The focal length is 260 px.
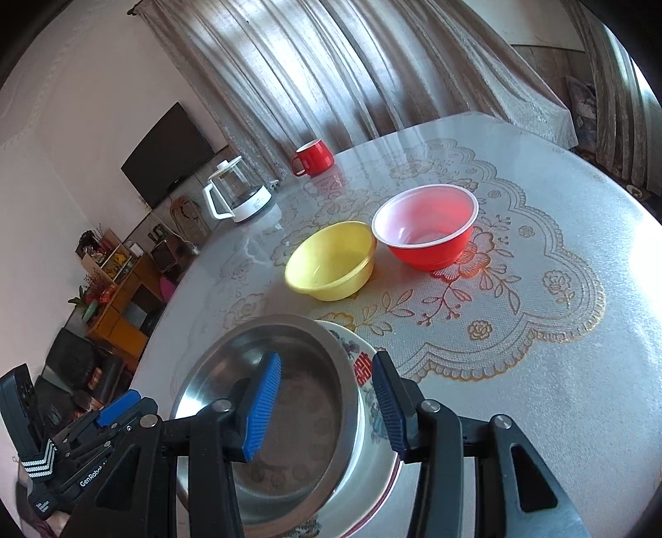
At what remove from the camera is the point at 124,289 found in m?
2.13

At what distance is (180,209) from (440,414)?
2.54 meters

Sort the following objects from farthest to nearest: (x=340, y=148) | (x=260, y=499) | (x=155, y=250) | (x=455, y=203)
1. (x=155, y=250)
2. (x=340, y=148)
3. (x=455, y=203)
4. (x=260, y=499)

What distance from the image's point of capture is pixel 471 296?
0.671ft

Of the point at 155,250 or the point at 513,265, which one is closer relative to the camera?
the point at 513,265

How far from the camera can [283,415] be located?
0.638 feet

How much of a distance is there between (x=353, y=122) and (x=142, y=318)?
122.58 inches

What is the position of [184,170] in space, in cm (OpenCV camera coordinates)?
(-122.5, -103.9, 179.8)

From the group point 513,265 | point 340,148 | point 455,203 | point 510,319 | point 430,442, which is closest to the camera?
point 430,442

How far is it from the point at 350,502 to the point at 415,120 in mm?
1893

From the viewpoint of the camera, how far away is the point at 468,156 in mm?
369

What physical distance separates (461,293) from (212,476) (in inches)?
9.09

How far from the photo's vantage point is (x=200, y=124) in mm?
1517

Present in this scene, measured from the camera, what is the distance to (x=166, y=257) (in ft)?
7.48

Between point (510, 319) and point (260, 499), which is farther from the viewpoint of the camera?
point (510, 319)

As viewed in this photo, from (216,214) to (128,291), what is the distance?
7.980 feet

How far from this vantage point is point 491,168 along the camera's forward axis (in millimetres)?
315

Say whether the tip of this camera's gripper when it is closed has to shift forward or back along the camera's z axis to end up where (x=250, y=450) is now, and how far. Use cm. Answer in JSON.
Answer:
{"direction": "back", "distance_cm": 6.4}

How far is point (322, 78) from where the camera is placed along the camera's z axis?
123.3 cm

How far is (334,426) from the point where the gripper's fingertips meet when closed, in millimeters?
74

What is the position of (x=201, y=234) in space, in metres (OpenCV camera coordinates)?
(-1.179, -0.523, 2.180)

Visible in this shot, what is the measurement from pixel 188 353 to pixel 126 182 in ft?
8.56

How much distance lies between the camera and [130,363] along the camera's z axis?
6.362 ft

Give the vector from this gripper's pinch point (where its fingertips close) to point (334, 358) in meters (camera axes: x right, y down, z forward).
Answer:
(0.005, 0.005, 0.021)

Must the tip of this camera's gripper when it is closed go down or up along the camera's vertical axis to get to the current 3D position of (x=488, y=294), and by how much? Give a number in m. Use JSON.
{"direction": "up", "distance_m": 0.032}

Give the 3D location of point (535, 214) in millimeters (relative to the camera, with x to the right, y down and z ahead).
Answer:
(251, -90, 217)

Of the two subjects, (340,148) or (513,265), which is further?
(340,148)
